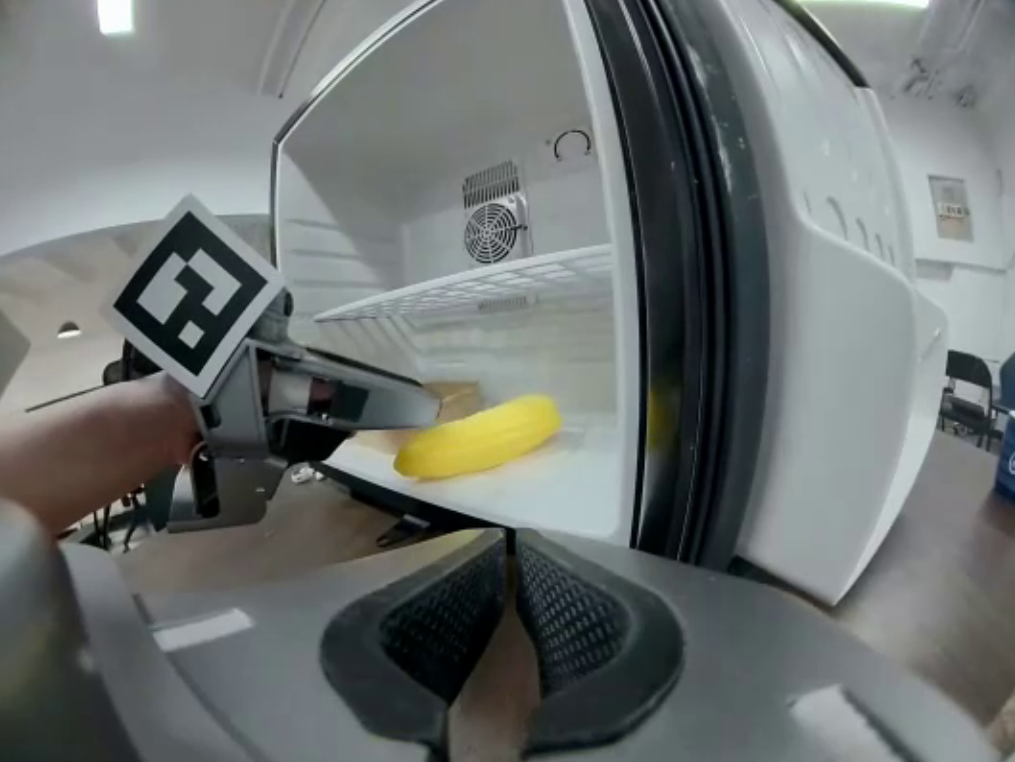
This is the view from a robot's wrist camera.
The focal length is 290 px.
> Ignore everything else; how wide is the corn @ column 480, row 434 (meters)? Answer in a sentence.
Measured across, the corn @ column 480, row 434 comes to 0.052 meters.
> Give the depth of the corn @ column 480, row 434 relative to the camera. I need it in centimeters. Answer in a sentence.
The distance from the camera to the corn @ column 480, row 434 is 25.1 centimeters.
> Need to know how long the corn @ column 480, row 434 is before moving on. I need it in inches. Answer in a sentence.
The length of the corn @ column 480, row 434 is about 6.2 inches.
